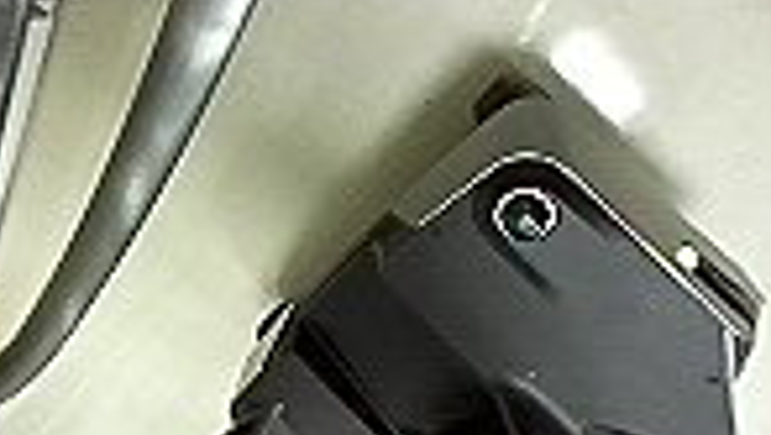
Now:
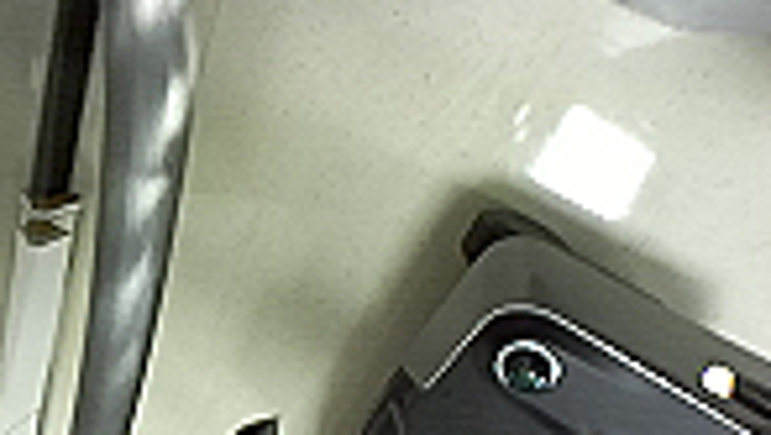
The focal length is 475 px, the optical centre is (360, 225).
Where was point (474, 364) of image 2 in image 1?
[474, 206]
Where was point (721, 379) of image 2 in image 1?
[689, 257]
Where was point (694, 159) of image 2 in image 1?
[722, 62]
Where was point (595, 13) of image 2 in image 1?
out of view
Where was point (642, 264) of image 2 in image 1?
[635, 160]
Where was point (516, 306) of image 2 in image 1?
[530, 154]
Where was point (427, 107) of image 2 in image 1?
out of view
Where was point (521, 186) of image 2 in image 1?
[545, 60]
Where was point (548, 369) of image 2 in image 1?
[545, 217]
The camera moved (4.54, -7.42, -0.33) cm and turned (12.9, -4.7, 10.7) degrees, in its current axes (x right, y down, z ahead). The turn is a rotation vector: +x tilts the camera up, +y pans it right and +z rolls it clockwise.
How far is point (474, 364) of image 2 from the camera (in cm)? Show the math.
Same point in image 1: (474, 206)
Lens distortion: small
With the camera's turn undone = (474, 206) rotated by (-12.9, 4.7, -10.7) degrees = (522, 289)
Shift in y = 289 - 364 = -75 px
Pixels from centre = 289 - 225 = 64 px
Depth = (focal length × move down - pixels from centre × move ahead) / shift = (475 × (-7.42) - 64 × (-0.33)) / (-75) = (-3524.5 - (-21.12)) / (-75) = -3503.38 / (-75) = 46.7 cm
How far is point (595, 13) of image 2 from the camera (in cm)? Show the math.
Same point in image 1: out of view, so can't triangulate
Depth by eye ≈ 58.2 cm
